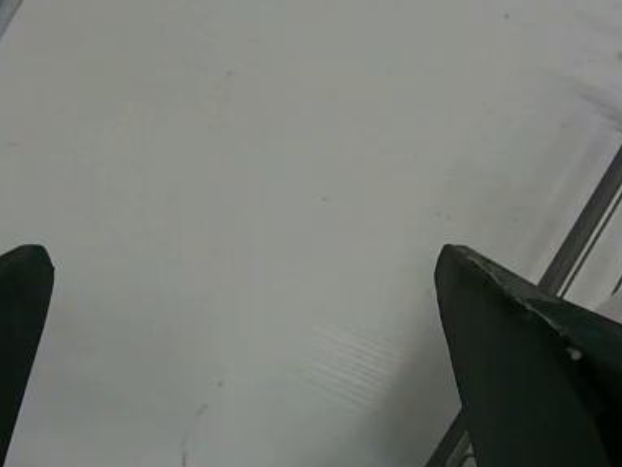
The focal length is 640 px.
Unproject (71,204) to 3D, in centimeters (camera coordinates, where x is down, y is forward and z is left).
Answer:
(-2.2, 45.5, 17.5)

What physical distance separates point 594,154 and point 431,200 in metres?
0.140

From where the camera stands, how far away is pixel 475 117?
502 mm

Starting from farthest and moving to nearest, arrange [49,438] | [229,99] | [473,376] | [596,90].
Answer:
[596,90] > [229,99] > [49,438] > [473,376]

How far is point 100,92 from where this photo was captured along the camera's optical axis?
474 millimetres

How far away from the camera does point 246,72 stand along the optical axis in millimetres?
490

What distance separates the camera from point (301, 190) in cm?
47.8

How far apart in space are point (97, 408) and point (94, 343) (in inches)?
1.72

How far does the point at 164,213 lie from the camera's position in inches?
18.19

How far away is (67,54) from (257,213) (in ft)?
0.638

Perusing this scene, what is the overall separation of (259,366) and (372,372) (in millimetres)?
79

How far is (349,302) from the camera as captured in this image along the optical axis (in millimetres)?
466

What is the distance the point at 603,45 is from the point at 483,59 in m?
0.107

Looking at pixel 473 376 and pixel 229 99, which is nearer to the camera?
pixel 473 376

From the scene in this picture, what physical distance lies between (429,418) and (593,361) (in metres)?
0.393

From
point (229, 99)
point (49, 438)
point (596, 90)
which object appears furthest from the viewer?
point (596, 90)

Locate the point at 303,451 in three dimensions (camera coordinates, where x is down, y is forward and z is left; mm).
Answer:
(146, 443, 6)

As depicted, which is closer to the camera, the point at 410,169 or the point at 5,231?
the point at 5,231

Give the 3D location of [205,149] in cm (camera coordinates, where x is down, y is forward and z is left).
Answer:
(-6.3, 47.5, 8.0)

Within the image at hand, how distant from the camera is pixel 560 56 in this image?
525mm

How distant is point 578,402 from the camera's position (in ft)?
0.283

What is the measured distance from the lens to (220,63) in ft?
1.606

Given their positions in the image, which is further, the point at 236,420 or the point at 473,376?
the point at 236,420
